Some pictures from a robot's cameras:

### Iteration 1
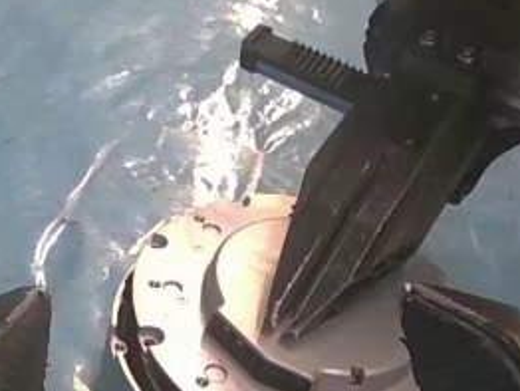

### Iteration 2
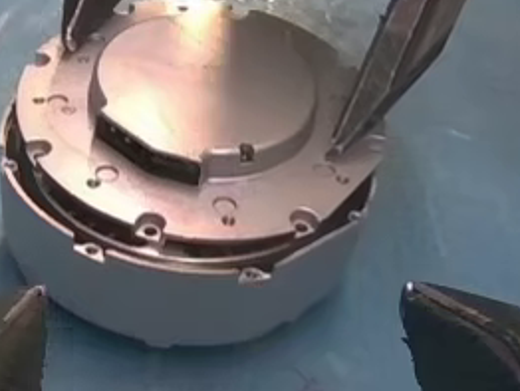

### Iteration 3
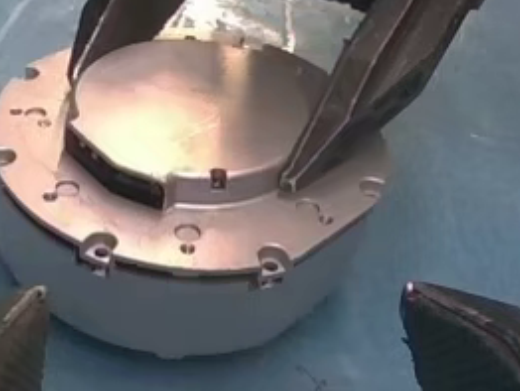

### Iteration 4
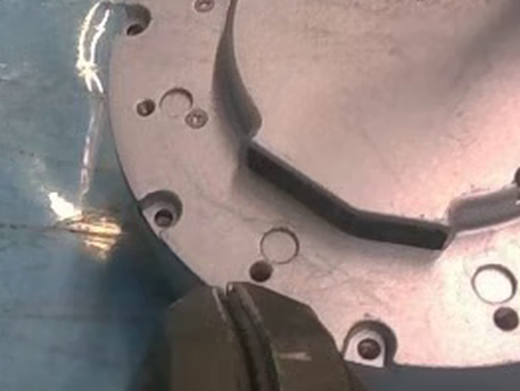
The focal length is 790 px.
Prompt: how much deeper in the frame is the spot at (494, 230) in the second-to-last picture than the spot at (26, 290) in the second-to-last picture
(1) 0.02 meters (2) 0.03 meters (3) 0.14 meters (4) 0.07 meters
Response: (3)

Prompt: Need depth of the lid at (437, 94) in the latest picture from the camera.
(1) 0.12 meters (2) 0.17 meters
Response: (1)

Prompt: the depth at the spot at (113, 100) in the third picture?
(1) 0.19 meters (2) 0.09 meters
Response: (1)

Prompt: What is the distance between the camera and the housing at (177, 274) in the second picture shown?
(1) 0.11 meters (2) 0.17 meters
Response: (2)

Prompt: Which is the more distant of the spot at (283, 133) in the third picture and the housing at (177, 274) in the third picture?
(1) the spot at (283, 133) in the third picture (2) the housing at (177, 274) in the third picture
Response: (1)

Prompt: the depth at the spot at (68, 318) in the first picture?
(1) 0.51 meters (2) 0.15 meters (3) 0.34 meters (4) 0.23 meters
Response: (4)

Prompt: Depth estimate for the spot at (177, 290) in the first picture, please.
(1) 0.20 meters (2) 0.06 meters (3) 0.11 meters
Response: (1)

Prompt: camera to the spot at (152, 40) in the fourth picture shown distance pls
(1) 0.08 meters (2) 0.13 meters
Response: (2)

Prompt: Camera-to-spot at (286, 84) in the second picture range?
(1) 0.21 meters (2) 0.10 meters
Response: (1)

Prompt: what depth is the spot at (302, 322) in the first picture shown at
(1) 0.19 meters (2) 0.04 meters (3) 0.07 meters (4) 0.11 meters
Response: (1)

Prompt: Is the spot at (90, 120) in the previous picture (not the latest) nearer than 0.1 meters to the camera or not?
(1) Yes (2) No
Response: (2)

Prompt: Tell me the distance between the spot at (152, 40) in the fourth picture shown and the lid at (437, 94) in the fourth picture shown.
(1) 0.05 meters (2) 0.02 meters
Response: (1)

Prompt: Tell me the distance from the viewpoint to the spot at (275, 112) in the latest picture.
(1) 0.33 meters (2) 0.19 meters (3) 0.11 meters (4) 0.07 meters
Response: (3)

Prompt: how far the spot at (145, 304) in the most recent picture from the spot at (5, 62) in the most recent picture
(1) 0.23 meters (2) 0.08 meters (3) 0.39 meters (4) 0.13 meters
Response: (2)

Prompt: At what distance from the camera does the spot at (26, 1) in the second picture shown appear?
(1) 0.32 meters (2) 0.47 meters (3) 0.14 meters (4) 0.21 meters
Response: (1)

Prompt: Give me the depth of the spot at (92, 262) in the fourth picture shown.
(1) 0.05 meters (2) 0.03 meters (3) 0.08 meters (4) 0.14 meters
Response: (4)

